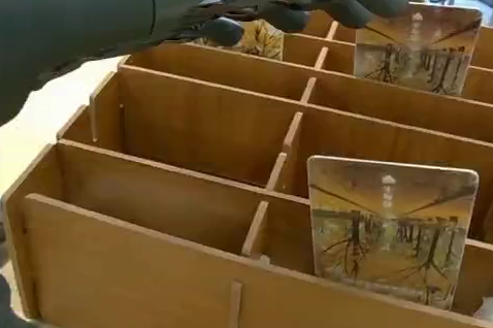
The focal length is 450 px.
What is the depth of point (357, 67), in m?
0.214
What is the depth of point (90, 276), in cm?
17.8
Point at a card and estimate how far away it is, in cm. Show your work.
Pixel: (391, 208)
Edge pixels: (311, 210), (464, 241)
Span in the image = sqrt((464 - 311)^2 + (241 - 210)^2) = 156 px
Actual span: about 5.1 cm
Depth = focal length * actual span / span in the image = 450 * 5.1 / 156 = 14.7 cm
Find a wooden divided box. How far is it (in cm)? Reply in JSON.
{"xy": [157, 217], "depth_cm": 19.0}
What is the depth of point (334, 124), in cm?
20.1
